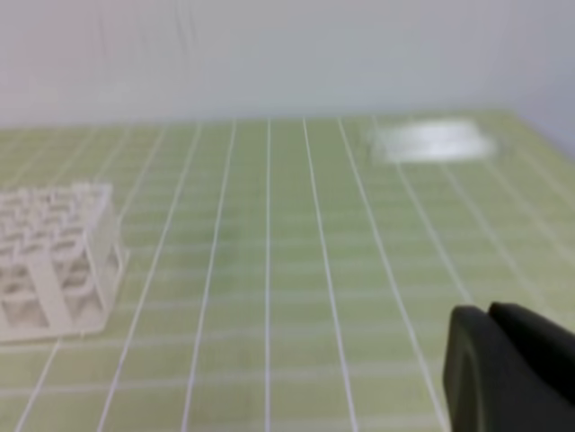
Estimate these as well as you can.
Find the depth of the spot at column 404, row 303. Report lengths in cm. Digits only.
38.9
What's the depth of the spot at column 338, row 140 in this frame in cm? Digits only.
66.8
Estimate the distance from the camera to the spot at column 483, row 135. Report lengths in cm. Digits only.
66.1
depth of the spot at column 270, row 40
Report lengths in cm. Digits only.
71.3
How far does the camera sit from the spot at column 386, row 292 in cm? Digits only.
40.2
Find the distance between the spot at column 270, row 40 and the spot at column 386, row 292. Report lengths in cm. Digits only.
43.7
